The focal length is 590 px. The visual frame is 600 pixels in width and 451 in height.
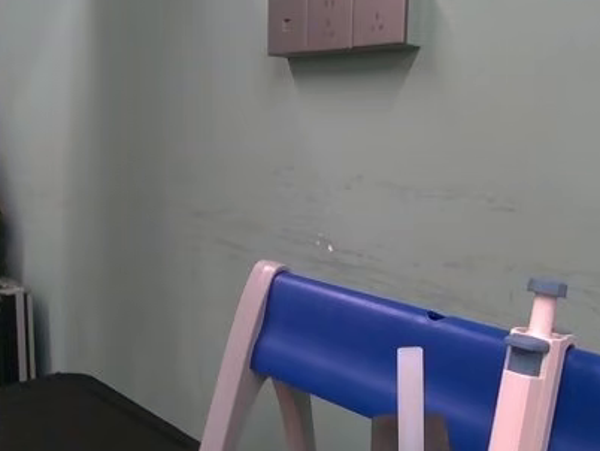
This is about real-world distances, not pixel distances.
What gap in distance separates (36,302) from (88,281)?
343 mm

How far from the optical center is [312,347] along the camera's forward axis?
377mm

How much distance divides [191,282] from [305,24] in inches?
22.30

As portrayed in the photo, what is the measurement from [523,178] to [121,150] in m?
0.94

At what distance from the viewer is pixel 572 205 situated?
62.5 cm

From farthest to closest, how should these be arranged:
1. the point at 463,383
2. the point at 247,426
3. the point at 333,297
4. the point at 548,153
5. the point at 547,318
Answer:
the point at 247,426, the point at 548,153, the point at 333,297, the point at 463,383, the point at 547,318

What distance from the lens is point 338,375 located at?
0.36 metres

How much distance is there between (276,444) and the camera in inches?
41.34

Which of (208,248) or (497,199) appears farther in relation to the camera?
(208,248)

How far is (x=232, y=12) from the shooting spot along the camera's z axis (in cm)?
102.4

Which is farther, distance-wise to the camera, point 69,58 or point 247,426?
point 69,58

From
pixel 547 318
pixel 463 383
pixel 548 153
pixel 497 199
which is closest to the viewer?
pixel 547 318

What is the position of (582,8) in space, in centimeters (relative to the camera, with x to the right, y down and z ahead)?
(30.4, -23.5, 59.9)

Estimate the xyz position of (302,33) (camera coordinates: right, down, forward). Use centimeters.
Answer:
(0.5, -27.8, 85.4)

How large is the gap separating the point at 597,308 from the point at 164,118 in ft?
2.92

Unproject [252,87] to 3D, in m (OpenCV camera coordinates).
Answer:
(-0.076, -0.232, 1.002)

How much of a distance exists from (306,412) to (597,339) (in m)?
0.36

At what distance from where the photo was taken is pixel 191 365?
1.21 m

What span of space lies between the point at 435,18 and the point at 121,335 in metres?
1.03

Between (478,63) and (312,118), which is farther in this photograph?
(312,118)

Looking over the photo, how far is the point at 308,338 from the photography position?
38.1 centimetres

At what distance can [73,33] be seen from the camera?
145.0cm

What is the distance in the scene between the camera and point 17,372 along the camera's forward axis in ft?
5.58
